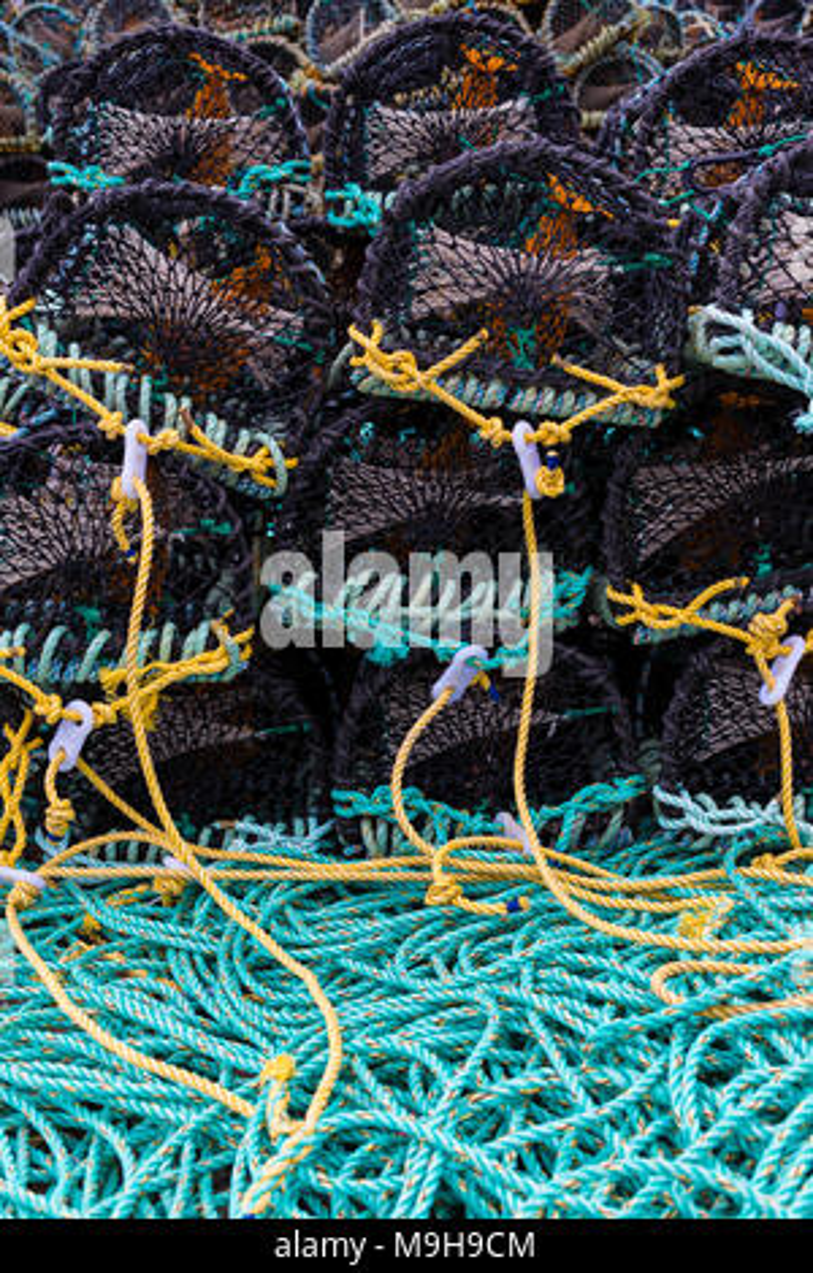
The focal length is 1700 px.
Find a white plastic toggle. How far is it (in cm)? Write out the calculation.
Location: (134, 459)
Endpoints: (131, 497), (136, 421)
Apparent size = √((136 - 131)² + (497 - 421)²) = 76 px
True size ≈ 10.5 cm
Depth = focal length × true size / apparent size = 1700 × 10.5 / 76 = 234.9 cm
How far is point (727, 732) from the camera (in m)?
2.631
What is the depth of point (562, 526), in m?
2.593
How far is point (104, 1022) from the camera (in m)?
2.329
